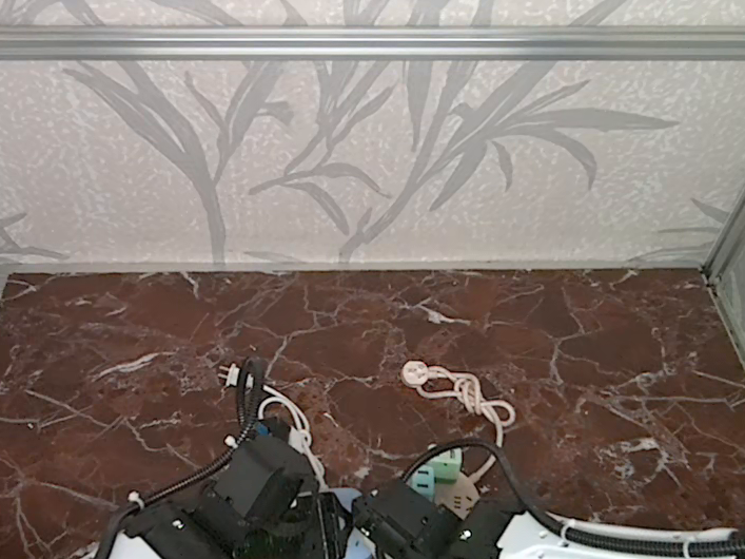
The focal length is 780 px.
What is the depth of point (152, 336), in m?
1.161
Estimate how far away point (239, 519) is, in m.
0.633
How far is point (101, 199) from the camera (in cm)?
118.3
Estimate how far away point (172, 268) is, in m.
1.262
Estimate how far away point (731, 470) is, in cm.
101.6
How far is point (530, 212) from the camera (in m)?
1.214
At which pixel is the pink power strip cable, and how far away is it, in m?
(433, 383), 1.094 m
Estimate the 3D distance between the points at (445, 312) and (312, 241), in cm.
24.3
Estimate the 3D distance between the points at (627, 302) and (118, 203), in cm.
80.1
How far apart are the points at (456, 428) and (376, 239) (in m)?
0.356
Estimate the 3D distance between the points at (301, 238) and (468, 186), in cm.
27.3
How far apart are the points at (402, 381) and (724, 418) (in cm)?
44.5
